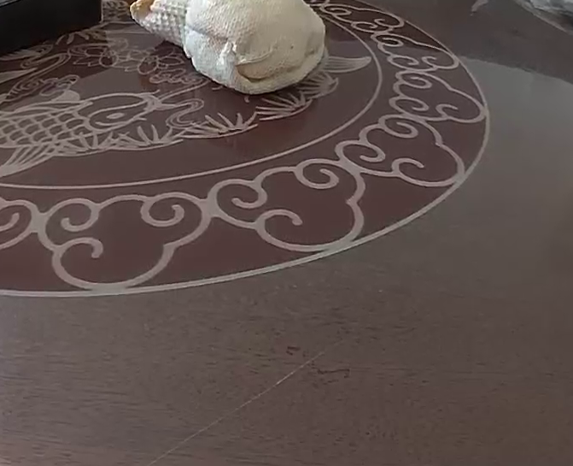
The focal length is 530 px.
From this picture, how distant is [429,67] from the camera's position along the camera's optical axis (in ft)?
0.906

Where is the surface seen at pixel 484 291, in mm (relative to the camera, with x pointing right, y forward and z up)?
(63, 158, -17)

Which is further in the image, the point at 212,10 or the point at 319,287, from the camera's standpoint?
the point at 212,10

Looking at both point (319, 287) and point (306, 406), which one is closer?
point (306, 406)

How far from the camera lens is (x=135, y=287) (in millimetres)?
148

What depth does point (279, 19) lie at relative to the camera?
8.47 inches

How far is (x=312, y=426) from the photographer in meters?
0.121

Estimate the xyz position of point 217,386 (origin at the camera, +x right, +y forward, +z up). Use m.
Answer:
(-0.017, 0.126, -0.038)

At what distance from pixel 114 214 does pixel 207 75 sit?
95 millimetres

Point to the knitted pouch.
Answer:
[248,31]

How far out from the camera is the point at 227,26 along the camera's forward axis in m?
0.211

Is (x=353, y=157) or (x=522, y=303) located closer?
(x=522, y=303)

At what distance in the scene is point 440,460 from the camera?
116mm

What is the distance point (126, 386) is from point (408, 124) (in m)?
0.164

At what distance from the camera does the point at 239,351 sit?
135 mm

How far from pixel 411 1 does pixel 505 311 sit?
0.298m

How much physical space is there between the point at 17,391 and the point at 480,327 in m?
0.132

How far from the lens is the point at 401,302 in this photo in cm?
15.1
